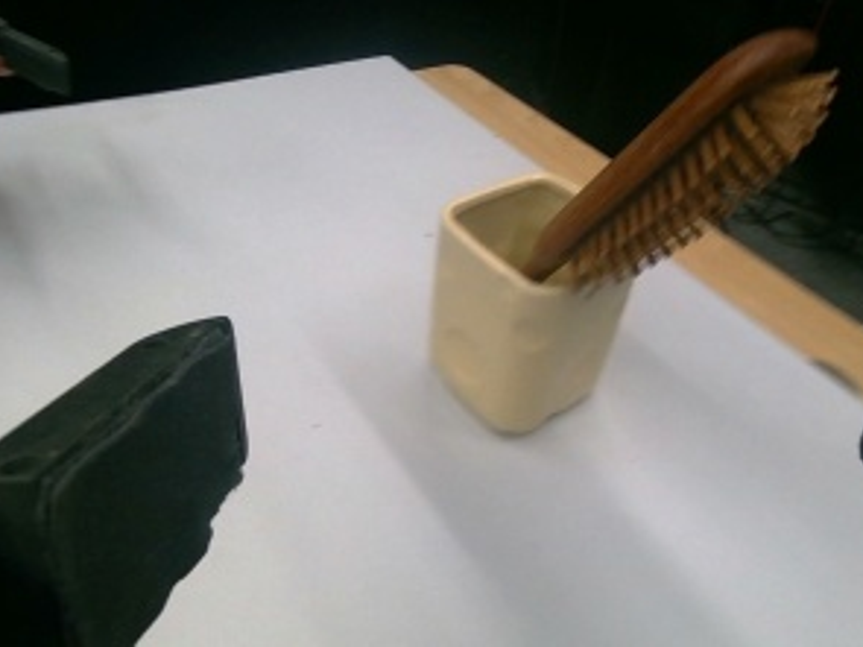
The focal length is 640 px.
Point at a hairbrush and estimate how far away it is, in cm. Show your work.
Position in the image: (726, 136)
Edge pixels: (646, 130), (726, 215)
Size in pixels = sqrt((726 - 646)^2 + (215 - 130)^2) = 117 px
Physical size: about 4.2 cm
Distance from the camera = focal length * physical size / size in pixels = 640 * 4.2 / 117 = 23.0 cm
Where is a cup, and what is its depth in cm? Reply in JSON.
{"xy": [525, 332], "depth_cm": 28.9}
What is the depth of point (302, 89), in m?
0.619
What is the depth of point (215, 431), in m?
0.080
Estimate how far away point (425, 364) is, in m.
0.380
